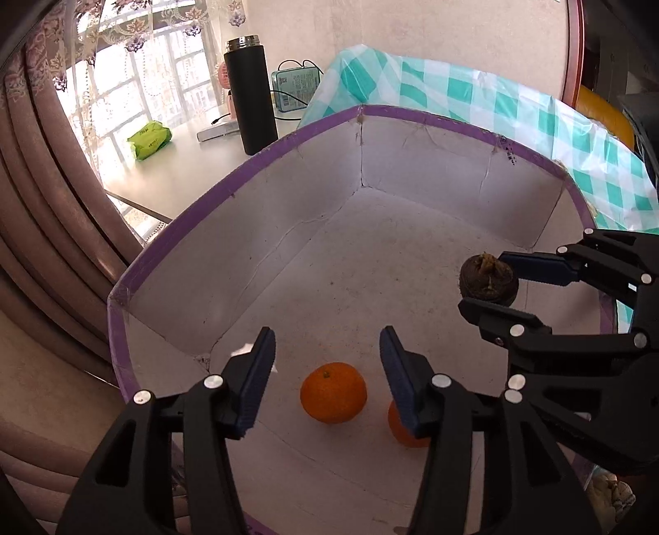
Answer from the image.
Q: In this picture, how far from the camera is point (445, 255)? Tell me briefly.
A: The depth at point (445, 255) is 251 mm.
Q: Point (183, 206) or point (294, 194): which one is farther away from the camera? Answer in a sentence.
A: Between point (183, 206) and point (294, 194), the more distant from the lens is point (183, 206).
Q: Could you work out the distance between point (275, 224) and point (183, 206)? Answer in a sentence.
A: A straight line from point (275, 224) to point (183, 206) would be 200 mm long.
